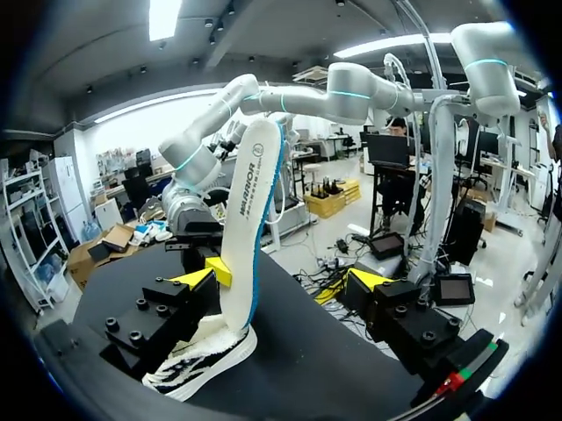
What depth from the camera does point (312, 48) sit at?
3.37m

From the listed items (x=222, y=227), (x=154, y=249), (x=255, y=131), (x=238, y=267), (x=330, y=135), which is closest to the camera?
(x=255, y=131)

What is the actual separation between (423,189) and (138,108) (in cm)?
559.5

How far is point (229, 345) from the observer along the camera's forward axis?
0.20 meters

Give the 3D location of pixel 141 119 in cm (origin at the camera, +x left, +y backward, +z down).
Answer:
(349.6, -323.6, -213.7)

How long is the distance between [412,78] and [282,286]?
5.87 m

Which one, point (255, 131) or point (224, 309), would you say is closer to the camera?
point (255, 131)

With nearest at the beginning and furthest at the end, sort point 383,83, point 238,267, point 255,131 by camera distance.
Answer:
point 255,131
point 238,267
point 383,83

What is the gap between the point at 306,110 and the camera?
493 mm

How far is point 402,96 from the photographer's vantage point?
496 millimetres

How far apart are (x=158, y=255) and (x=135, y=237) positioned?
949 mm

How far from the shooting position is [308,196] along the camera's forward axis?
237.4 centimetres

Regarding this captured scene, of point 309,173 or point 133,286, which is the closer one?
point 133,286

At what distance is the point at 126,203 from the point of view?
317.3 centimetres

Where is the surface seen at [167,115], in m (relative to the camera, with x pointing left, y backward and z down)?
(2.927, -3.626, -2.295)

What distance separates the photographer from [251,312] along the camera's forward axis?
0.17 m

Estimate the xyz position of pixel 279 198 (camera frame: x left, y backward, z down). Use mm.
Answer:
(35, -2010, -77)

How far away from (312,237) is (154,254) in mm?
1615

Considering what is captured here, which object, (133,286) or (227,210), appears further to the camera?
(133,286)

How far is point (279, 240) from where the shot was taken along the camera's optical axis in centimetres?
177.9

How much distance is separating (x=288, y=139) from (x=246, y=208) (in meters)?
1.66

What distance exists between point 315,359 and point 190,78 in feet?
16.57

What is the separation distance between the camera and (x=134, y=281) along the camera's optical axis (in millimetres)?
385
